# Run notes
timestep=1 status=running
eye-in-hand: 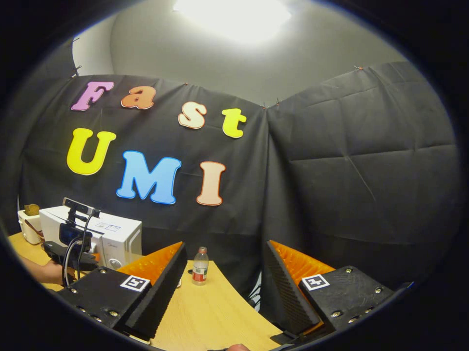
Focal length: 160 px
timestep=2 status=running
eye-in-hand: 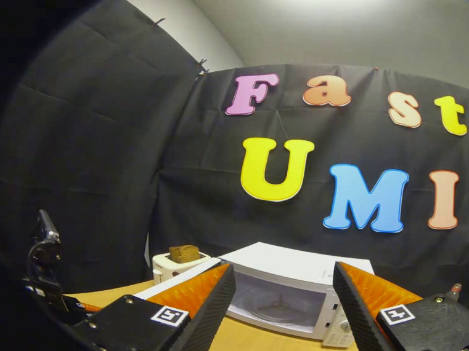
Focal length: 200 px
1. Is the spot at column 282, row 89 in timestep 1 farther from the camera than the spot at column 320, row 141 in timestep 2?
Yes
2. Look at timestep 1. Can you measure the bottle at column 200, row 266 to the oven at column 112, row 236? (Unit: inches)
14.5 inches
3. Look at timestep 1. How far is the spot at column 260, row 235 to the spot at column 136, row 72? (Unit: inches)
75.4 inches
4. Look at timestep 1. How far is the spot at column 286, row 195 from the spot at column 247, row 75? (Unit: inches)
57.8 inches
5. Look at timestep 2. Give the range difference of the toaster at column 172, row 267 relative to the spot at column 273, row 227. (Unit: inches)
-11.5 inches
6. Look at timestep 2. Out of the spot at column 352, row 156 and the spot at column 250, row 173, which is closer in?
The spot at column 352, row 156
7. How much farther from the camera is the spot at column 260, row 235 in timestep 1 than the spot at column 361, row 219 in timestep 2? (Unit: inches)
13.1 inches
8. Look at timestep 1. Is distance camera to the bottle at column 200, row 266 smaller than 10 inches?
No
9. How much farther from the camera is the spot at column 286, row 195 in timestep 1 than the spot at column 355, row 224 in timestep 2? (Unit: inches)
6.8 inches
